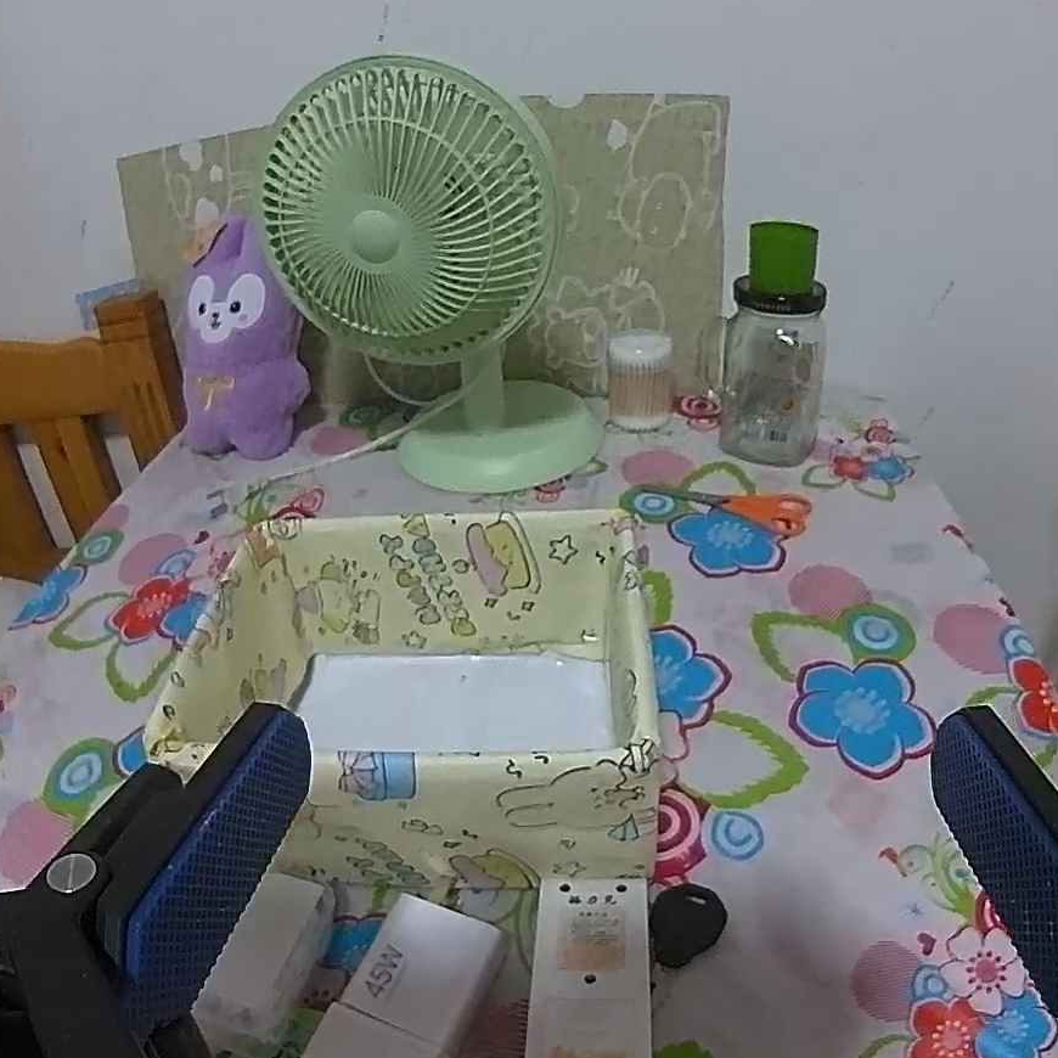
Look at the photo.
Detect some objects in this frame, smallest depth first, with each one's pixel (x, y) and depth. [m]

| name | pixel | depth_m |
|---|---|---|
| white charger box | [264, 967] | 0.212 |
| white charger box | [428, 968] | 0.235 |
| black round object | [686, 921] | 0.275 |
| green desk fan | [409, 208] | 0.413 |
| orange scissors | [784, 515] | 0.536 |
| glass jar | [763, 365] | 0.556 |
| purple plush toy | [245, 382] | 0.595 |
| cotton swab container | [640, 364] | 0.621 |

